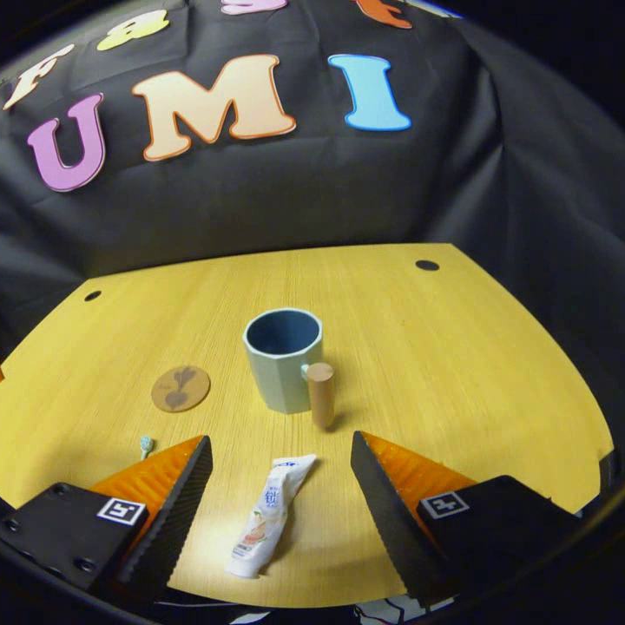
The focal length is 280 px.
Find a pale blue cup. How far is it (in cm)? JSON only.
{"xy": [281, 337], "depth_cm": 30.6}
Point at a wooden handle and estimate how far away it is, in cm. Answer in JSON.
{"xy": [319, 371], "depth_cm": 21.4}
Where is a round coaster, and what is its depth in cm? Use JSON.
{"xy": [180, 389], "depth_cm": 33.1}
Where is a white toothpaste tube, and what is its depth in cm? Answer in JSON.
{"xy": [266, 526], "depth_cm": 15.1}
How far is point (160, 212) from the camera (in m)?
0.619
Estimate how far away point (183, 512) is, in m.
0.079
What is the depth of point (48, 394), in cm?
32.5
